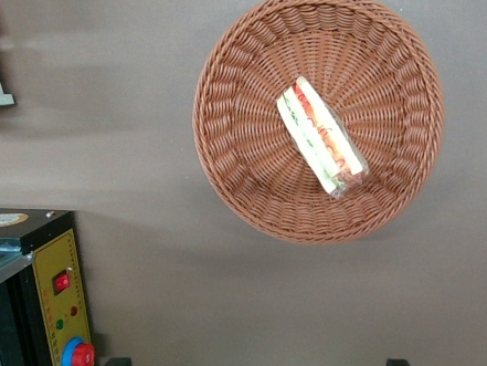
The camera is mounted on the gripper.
Input: If someone assumed the sandwich was exactly as large as the basket seen at (232,166), would they overestimate or underestimate the size of the sandwich?
Output: overestimate
Input: If the photo were rotated a quarter turn counterclockwise, would the sandwich end up nearer the top or bottom?
Output: top
Input: Is the arm more likely to bump nearby things while moving the basket seen at (232,166) than while moving the sandwich?
Output: yes
